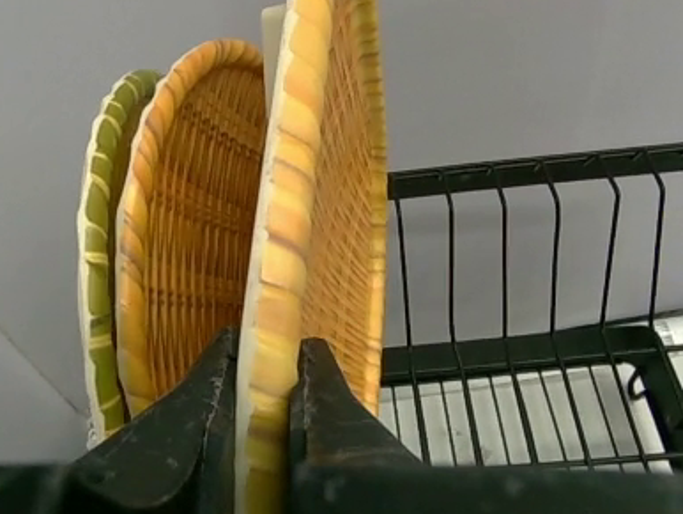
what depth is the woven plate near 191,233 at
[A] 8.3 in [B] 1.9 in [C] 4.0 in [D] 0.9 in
[A]

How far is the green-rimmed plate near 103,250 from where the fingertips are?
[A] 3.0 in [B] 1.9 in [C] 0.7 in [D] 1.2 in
[B]

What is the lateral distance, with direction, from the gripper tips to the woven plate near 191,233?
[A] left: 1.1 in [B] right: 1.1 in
[A]

